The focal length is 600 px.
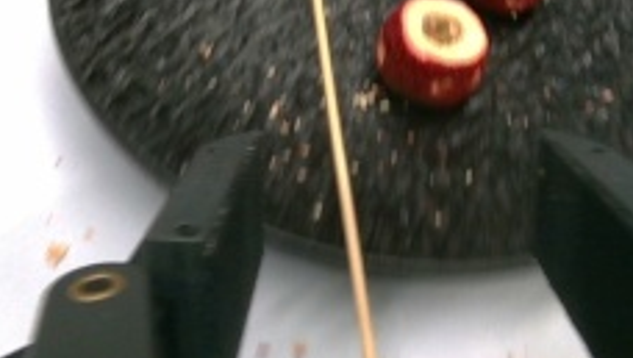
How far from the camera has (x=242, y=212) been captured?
87 millimetres

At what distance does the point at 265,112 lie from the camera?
0.162 m

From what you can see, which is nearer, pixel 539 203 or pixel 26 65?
pixel 539 203

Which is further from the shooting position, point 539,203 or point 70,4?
point 70,4

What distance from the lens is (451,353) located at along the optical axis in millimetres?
150

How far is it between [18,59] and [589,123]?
0.552ft

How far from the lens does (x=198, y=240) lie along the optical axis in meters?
0.070

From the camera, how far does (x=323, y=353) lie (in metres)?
0.148

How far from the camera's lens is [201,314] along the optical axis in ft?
0.237

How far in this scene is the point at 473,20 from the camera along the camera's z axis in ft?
0.541

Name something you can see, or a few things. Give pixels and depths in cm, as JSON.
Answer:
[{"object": "skewer", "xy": [331, 90], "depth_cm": 16.8}]

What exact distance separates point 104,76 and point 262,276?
65 millimetres

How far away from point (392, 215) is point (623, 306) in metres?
0.072

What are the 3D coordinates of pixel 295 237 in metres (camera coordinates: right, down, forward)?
(-0.005, 0.013, 0.136)

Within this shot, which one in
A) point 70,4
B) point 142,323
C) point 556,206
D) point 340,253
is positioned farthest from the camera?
point 70,4

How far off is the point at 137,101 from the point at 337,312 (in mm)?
73

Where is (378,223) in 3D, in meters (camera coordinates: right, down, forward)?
(0.015, 0.010, 0.143)

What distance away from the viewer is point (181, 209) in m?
0.078
